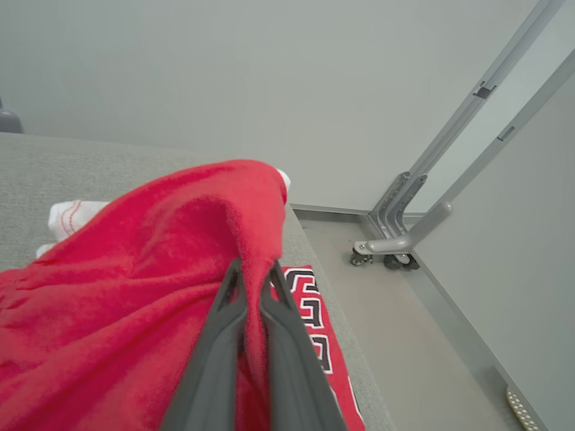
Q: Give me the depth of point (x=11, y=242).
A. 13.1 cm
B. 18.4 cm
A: B.
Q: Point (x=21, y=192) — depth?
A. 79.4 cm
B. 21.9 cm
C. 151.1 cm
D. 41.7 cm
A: B.
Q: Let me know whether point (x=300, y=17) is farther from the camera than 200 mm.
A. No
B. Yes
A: B.
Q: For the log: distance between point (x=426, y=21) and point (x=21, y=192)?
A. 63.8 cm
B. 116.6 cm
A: A.
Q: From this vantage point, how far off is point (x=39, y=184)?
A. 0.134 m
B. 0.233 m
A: B.
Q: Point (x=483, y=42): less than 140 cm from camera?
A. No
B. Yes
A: B.
